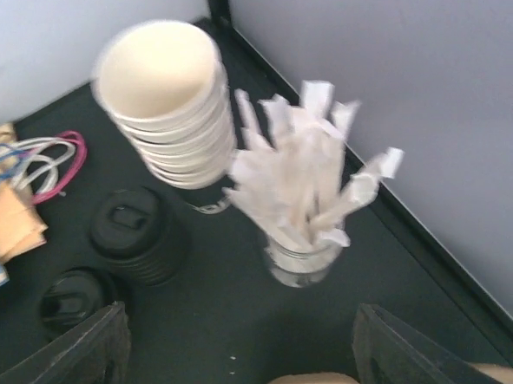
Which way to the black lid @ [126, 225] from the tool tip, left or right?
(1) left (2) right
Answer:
1
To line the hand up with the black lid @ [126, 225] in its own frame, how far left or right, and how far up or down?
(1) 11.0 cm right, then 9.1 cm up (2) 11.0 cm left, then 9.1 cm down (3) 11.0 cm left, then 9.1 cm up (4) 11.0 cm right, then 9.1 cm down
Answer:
2
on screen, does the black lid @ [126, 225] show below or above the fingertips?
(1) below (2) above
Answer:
2
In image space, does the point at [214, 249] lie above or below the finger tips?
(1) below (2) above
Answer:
2
